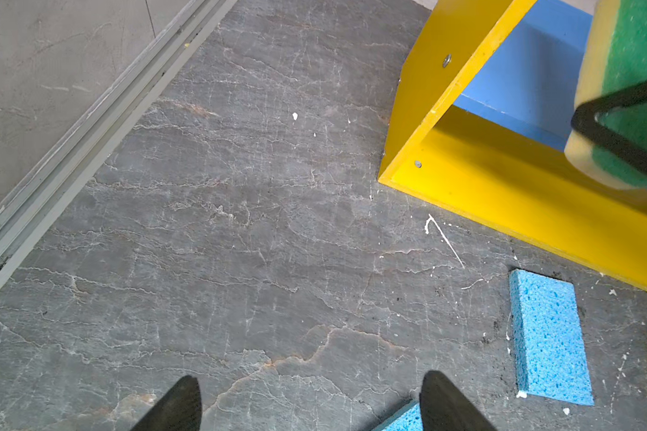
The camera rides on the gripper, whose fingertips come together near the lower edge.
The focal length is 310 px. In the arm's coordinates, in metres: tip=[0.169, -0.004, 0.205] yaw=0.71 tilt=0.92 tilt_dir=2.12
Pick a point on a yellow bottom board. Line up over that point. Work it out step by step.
Yellow bottom board: at (489, 174)
Going straight down, the gripper lands at: (262, 384)
Offset right in the picture ~ 0.281 m
Offset up in the picture ~ 0.224 m
Picture right, in the arm's axes = (cos(yaw), sin(yaw)) = (cos(0.71), sin(0.71)) = (0.758, 0.652)
Picture up, in the arm's axes = (-sin(yaw), cos(yaw)) = (-0.652, 0.758)
Move = offset right * picture right + offset up * picture up = 0.281 * (0.758, 0.652) + 0.224 * (-0.652, 0.758) = (0.067, 0.353) m
Target = tip + move = (0.169, -0.004) + (0.067, 0.353) = (0.236, 0.349) m
Distance to move = sqrt(0.067**2 + 0.353**2) = 0.359 m
Lined up to begin with (within 0.02 m)? 0.359 >= 0.02, so no
